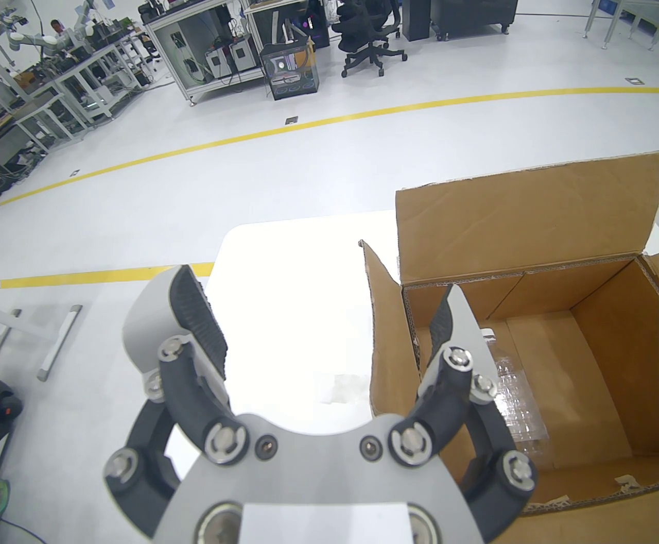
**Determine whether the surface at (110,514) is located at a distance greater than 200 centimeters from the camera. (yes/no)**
No

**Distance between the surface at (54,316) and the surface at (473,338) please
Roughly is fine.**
Around 232 centimeters

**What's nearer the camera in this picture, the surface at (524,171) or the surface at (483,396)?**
The surface at (483,396)

